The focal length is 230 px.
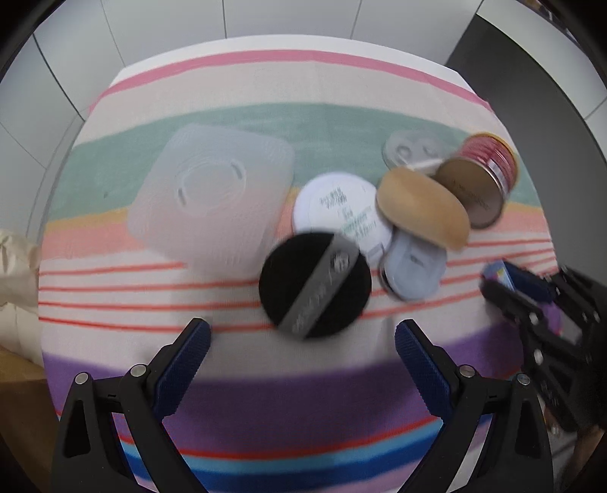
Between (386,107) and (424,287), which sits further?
(386,107)

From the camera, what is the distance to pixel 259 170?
0.137 m

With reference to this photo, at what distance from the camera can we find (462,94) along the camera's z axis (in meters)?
0.210

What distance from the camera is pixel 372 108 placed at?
16.8cm

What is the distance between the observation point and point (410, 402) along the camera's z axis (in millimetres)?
113

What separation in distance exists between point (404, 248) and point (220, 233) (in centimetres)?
10.3

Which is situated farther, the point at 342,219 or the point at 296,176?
the point at 296,176

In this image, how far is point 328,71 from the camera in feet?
0.588

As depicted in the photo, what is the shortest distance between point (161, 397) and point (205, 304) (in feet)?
0.207

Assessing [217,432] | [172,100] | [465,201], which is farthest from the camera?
[172,100]

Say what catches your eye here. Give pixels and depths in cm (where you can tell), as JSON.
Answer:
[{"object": "pale blue case", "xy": [415, 269], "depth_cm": 12.0}, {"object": "grey strap", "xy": [314, 284], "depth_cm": 10.4}, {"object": "clear round lid", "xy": [413, 150]}, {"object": "translucent plastic box", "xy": [213, 189], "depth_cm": 13.0}, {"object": "striped cloth", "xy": [265, 379], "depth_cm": 11.1}, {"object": "white round tin", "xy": [341, 209], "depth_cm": 12.1}]

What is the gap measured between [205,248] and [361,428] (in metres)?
0.140

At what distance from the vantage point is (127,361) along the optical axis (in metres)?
0.101

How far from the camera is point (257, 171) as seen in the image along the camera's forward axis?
13.7 centimetres

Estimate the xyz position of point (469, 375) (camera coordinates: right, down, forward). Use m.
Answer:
(0.060, 0.043, 0.059)

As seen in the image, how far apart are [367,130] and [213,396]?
0.689 ft

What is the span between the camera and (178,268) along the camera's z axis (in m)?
0.120

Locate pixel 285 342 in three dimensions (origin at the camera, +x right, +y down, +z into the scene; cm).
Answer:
(-0.9, 4.5, 11.7)
